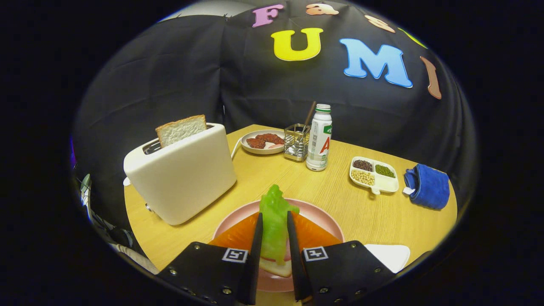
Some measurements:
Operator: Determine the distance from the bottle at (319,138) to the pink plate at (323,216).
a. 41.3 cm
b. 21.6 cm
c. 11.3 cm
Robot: b. 21.6 cm
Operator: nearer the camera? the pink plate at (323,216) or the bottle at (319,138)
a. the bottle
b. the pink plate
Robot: b. the pink plate
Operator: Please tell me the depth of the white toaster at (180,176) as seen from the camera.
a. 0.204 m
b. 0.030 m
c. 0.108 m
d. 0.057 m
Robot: a. 0.204 m
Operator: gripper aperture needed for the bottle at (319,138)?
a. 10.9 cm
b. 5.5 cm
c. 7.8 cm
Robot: b. 5.5 cm
